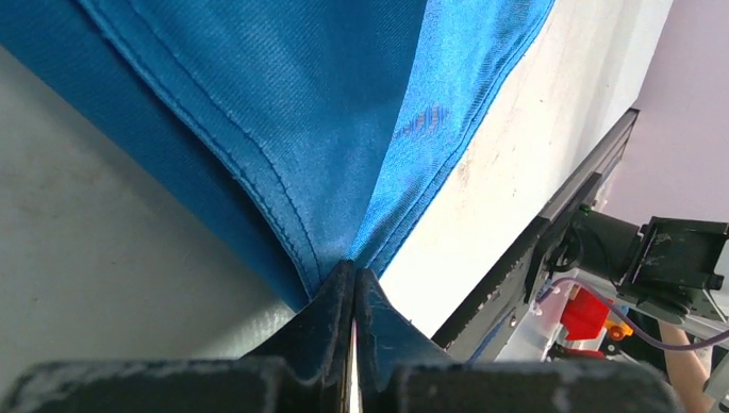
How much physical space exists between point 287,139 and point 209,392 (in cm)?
7.9

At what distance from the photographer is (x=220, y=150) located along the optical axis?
87 millimetres

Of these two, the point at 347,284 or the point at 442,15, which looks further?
the point at 442,15

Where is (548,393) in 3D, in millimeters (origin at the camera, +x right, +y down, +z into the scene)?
(13, 13, 32)

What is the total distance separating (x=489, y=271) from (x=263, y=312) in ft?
0.813

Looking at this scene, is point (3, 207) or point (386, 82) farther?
point (386, 82)

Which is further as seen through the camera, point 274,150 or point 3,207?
point 274,150

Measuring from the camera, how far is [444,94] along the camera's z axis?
0.162 metres

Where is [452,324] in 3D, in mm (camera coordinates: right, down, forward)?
(57, 76, 295)

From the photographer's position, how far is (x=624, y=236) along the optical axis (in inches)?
17.49

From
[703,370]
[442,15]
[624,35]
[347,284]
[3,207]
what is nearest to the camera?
[3,207]

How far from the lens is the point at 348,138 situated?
0.125 metres

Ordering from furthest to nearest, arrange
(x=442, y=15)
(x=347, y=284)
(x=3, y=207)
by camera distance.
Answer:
(x=442, y=15) > (x=347, y=284) > (x=3, y=207)

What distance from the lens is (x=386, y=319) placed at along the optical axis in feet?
0.315

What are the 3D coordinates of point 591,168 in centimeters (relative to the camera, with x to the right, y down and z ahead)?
(25.3, -4.2, 51.3)

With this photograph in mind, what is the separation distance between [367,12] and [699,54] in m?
0.681

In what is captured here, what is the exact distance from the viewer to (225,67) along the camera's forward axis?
8.5 cm

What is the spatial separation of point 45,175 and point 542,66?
241 millimetres

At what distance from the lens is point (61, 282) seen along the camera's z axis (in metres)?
0.077

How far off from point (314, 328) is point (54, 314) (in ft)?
0.152

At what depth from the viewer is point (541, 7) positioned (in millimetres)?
197

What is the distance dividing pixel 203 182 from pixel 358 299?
0.151 ft

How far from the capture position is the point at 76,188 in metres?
0.074
